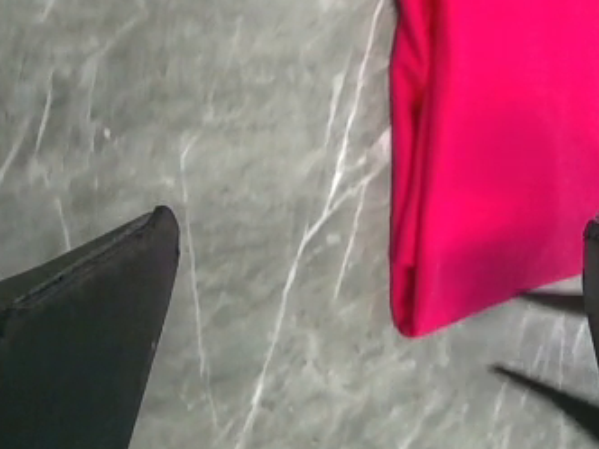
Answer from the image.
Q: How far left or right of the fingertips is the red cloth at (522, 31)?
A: 0.068m right.
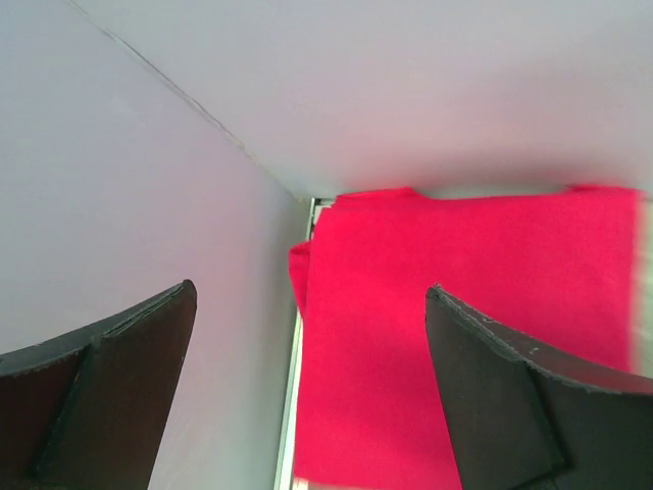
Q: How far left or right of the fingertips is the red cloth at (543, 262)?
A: 0.172m right.
